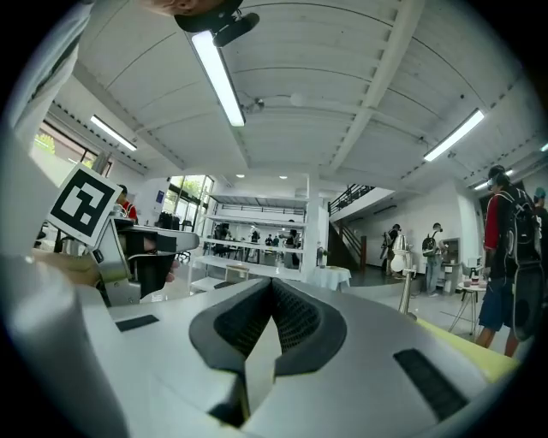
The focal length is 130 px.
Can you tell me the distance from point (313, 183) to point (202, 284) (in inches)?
114.67

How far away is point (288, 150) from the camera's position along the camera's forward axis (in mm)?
2421

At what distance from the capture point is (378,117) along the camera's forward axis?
127.4 centimetres

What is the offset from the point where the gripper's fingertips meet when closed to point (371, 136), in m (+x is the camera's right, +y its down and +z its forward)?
(1.618, -1.394, 1.542)

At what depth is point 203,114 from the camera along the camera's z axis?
5.250 ft

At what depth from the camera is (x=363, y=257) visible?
394.9 cm

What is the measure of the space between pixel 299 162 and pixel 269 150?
71.7 cm

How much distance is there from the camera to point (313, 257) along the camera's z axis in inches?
87.50

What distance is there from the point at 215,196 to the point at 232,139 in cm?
109.4

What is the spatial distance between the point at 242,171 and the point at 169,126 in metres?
1.83

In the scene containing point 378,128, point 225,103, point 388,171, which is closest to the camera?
point 225,103

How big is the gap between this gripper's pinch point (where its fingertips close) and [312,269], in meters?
2.35

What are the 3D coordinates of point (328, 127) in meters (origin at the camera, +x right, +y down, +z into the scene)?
(0.852, -1.403, 1.716)

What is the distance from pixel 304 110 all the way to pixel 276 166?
1.40 meters

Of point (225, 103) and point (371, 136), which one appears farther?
point (371, 136)

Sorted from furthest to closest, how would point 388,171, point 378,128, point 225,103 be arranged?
1. point 388,171
2. point 378,128
3. point 225,103

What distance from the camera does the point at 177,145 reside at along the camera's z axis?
2.32 meters

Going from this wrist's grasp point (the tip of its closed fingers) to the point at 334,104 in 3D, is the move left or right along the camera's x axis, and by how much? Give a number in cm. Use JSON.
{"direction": "right", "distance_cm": 80.6}

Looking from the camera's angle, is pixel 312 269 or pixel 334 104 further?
pixel 312 269

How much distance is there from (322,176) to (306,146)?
2.702 ft

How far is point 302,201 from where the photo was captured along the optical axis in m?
2.19

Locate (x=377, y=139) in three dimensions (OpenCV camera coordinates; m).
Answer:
(1.745, -1.324, 1.654)

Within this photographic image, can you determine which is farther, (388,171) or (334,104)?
(388,171)

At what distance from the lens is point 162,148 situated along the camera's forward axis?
88.63 inches

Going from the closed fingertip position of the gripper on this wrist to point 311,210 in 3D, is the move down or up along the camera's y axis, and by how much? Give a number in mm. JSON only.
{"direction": "up", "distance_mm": 190}

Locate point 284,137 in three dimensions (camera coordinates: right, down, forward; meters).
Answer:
(0.187, -1.408, 2.072)

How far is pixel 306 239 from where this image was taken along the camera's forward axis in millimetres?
2313
